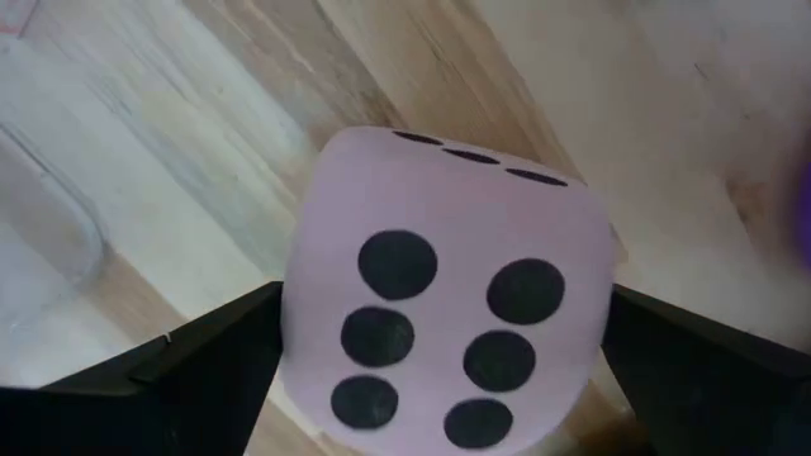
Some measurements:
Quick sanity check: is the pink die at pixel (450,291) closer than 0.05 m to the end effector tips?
Yes

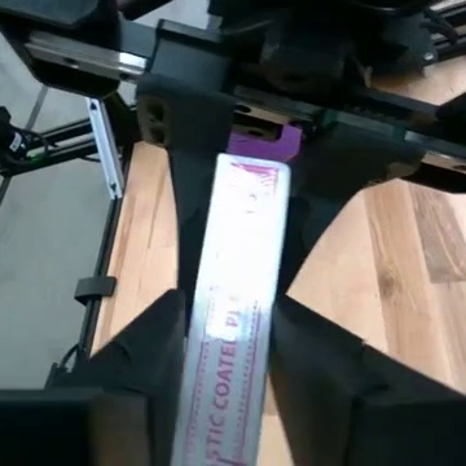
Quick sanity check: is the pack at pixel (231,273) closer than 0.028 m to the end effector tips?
Yes

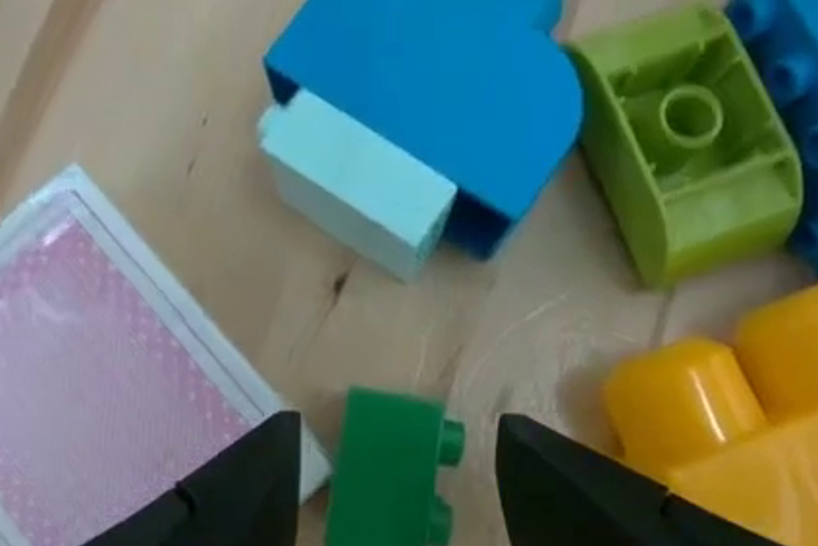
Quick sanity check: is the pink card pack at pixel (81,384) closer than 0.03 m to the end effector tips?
No

